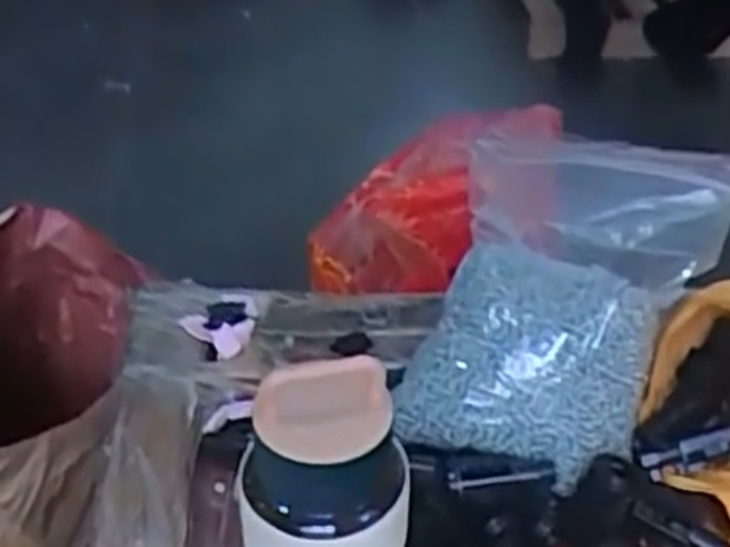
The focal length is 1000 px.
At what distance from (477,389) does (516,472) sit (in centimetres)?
4.6

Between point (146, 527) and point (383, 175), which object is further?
point (383, 175)

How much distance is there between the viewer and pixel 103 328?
1.070 m

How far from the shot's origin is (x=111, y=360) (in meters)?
1.070

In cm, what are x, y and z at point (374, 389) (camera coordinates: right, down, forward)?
(0.4, 5.0, 42.5)

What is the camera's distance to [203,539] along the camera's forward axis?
0.505 m

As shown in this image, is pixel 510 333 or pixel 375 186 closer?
pixel 510 333

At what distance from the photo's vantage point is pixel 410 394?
528mm

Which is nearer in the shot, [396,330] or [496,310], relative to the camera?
[496,310]

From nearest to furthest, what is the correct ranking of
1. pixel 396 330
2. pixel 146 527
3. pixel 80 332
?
pixel 146 527 → pixel 396 330 → pixel 80 332

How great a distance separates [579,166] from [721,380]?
0.143 m

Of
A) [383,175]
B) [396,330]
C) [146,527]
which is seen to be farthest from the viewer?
[383,175]

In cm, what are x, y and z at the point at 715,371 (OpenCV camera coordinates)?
(19.5, 5.4, 55.2)

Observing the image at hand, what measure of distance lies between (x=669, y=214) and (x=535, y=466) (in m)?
0.170

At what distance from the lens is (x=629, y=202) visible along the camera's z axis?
22.48 inches

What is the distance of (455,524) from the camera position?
50.0 cm

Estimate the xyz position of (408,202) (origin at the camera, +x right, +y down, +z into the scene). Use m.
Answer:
(0.040, -0.066, 0.918)

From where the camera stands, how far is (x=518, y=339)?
1.669 feet

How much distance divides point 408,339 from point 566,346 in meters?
0.118

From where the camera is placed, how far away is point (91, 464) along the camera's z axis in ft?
2.682

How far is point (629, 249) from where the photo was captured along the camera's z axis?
0.562 m

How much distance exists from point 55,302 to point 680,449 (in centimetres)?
75.1
